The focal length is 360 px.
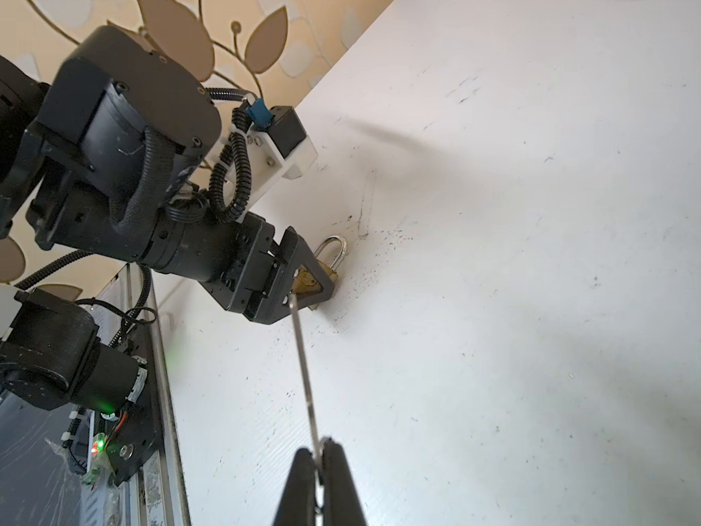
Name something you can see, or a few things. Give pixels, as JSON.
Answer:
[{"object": "key", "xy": [304, 361]}]

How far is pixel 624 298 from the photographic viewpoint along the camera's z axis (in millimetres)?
215

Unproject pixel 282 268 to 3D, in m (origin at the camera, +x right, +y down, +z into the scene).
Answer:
(-0.050, 0.004, 0.255)

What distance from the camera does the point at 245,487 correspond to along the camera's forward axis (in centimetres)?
27.0

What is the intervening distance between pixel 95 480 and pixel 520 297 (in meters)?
0.429

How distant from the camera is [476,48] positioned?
0.419 m

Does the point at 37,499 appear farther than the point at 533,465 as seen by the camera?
Yes

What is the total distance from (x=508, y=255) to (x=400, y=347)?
0.098m

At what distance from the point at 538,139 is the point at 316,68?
494 millimetres

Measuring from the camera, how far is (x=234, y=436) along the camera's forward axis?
0.302m

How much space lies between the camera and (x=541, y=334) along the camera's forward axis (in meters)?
0.226

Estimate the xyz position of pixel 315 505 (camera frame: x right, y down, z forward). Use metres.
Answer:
(-0.007, 0.047, 0.073)

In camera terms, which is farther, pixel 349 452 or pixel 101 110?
pixel 349 452

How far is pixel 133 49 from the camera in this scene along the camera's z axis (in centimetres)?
16.4

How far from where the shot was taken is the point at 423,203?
13.11 inches

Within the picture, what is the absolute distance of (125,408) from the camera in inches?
14.68

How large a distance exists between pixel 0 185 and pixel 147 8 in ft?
1.584

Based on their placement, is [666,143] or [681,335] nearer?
[681,335]
